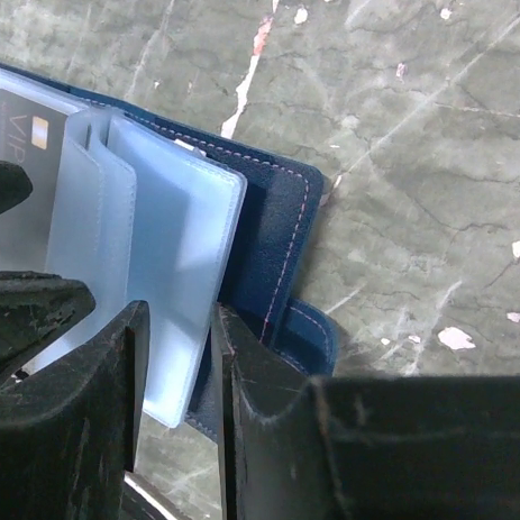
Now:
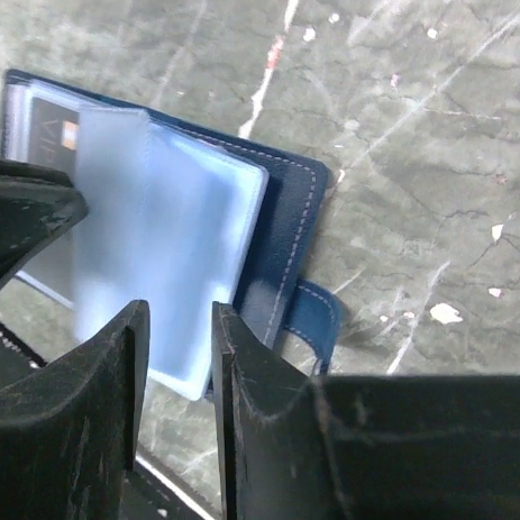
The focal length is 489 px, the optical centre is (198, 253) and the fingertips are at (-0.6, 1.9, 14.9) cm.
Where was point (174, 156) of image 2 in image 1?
[149, 157]
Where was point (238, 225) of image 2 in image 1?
[216, 239]
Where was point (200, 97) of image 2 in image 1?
[178, 88]
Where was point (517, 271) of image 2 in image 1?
out of view
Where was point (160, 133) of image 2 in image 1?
[133, 133]
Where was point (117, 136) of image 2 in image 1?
[86, 133]
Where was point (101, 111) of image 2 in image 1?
[71, 106]
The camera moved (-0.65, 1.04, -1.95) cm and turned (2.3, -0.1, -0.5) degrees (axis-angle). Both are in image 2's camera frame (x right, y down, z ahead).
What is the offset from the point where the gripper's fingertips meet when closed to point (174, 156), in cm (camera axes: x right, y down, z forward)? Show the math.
Same point in image 1: (149, 157)
Lens distortion: small
With the camera's turn undone = (149, 157) rotated by (-2.3, 0.1, 0.5) degrees = (151, 177)
Disparity in x = 151 − 174 = -23 px
Pixels from centre = 151 − 198 = -47 px
Depth = (focal length × move right − pixels from centre × move ahead) / disparity = (489 × (-0.65) − (-47) × (-1.95)) / (-23) = (-317.85 − 91.65) / (-23) = -409.5 / (-23) = 17.8 cm
Right of the camera = (x − centre x) × depth / focal length = (174 − 198) × 17.8 / 489 = -0.9 cm
Down from the camera = (y − centre y) × depth / focal length = (156 − 253) × 17.8 / 489 = -3.5 cm
From the fingertips = (right, down, depth) − fingertips = (-0.9, -3.5, 17.8) − (-0.6, 1.9, 14.9) = (-0.3, -5.4, 2.9) cm
If I closed now, would that point be between the fingertips? no
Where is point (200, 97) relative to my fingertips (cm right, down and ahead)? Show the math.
Same point in image 1: (178, 88)
Lens distortion: small
With the camera's turn undone = (178, 88) rotated by (-2.3, 0.1, 0.5) degrees = (180, 109)
Disparity in x = 180 − 200 = -20 px
Pixels from centre = 180 − 198 = -18 px
Depth = (focal length × move right − pixels from centre × move ahead) / disparity = (489 × (-0.65) − (-18) × (-1.95)) / (-20) = (-317.85 − 35.1) / (-20) = -352.95 / (-20) = 17.6 cm
Right of the camera = (x − centre x) × depth / focal length = (200 − 198) × 17.6 / 489 = 0.1 cm
Down from the camera = (y − centre y) × depth / focal length = (97 − 253) × 17.6 / 489 = -5.6 cm
From the fingertips = (right, down, depth) − fingertips = (0.1, -5.6, 17.6) − (-0.6, 1.9, 14.9) = (0.7, -7.5, 2.7) cm
If I closed now, would that point be between the fingertips? no
